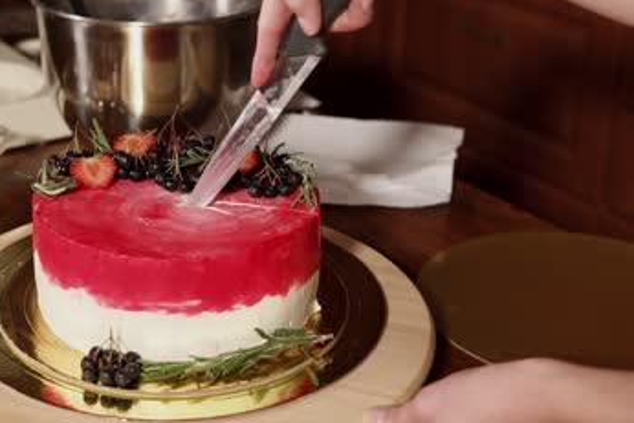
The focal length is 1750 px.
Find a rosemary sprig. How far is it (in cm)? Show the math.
Location: (231, 359)
Edges: (142, 379), (330, 336)
Size in pixels = sqrt((330 - 142)^2 + (379 - 336)^2) = 193 px
Physical size ≈ 12.3 cm
Depth = focal length * physical size / size in pixels = 1750 * 12.3 / 193 = 111.5 cm
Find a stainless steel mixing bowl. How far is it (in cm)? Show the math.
Location: (151, 43)
Edges: (43, 57), (253, 28)
Size in pixels = sqrt((253 - 43)^2 + (57 - 28)^2) = 212 px
Physical size ≈ 16.4 cm
Depth = focal length * physical size / size in pixels = 1750 * 16.4 / 212 = 135.4 cm
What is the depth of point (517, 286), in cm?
123.7
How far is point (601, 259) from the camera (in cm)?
127.1
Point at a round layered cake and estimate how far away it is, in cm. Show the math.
Location: (173, 268)
Edges: (37, 264), (316, 271)
Size in pixels = sqrt((316 - 37)^2 + (271 - 264)^2) = 279 px
Physical size ≈ 18.0 cm
Depth = focal length * physical size / size in pixels = 1750 * 18.0 / 279 = 112.9 cm
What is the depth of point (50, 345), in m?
1.151
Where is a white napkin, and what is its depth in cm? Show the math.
Location: (374, 158)
Edges: (270, 140), (451, 173)
Size in pixels = sqrt((451 - 270)^2 + (173 - 140)^2) = 184 px
Physical size ≈ 14.8 cm
Depth = focal length * physical size / size in pixels = 1750 * 14.8 / 184 = 140.8 cm
